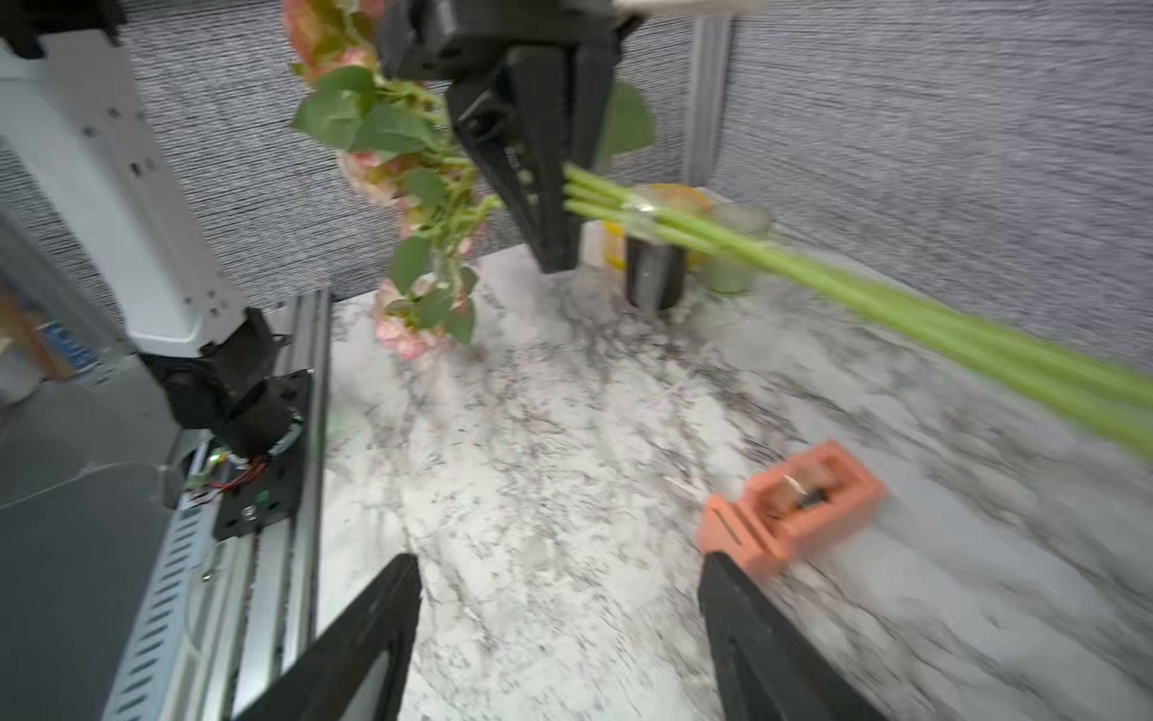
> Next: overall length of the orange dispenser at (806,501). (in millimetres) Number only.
129
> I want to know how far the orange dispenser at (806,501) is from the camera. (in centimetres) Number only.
27.9
